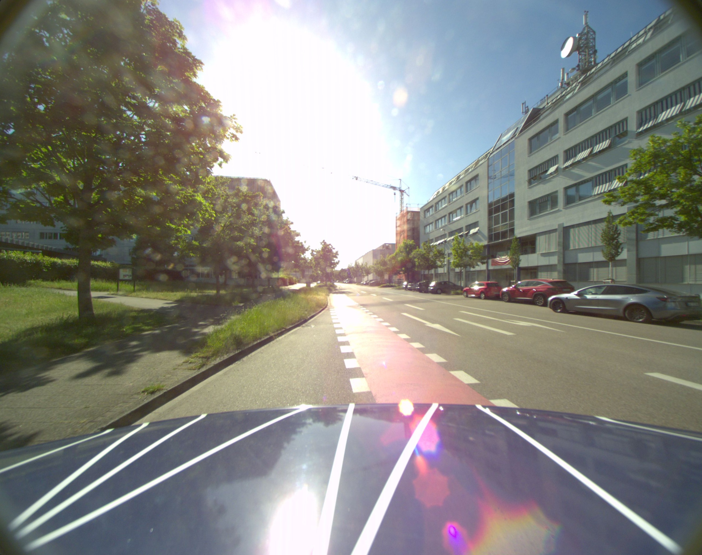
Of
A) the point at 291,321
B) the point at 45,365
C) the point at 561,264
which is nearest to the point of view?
the point at 45,365

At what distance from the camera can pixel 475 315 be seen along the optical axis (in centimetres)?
1142

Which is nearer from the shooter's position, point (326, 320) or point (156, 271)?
point (326, 320)

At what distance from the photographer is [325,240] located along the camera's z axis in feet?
135

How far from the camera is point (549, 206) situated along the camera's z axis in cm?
2538

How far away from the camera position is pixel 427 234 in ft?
177

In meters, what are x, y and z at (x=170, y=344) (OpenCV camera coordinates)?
(-4.36, 1.54, 5.91)

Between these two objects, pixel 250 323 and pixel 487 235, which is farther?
pixel 487 235

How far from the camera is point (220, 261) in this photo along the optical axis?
50.1ft

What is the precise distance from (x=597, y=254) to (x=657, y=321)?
53.5ft

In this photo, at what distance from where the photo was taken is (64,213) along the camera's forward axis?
6.95 m

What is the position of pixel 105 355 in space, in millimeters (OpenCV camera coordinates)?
(-4996, 1526, 4986)

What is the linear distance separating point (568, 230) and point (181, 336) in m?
30.5

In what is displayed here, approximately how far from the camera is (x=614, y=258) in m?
16.3

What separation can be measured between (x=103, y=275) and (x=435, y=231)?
49.7m

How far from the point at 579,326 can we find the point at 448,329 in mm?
4779

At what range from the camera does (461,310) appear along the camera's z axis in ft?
43.9

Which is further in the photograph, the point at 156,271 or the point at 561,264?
the point at 156,271

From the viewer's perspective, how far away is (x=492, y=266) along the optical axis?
33570 mm

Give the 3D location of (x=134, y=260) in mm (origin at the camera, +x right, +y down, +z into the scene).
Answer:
(-46322, -4262, 52395)

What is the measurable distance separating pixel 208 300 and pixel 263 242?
1003 cm

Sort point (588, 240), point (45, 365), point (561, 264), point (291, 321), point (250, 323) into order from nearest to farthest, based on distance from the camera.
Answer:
point (45, 365)
point (250, 323)
point (291, 321)
point (588, 240)
point (561, 264)

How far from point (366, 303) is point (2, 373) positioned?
15054 millimetres
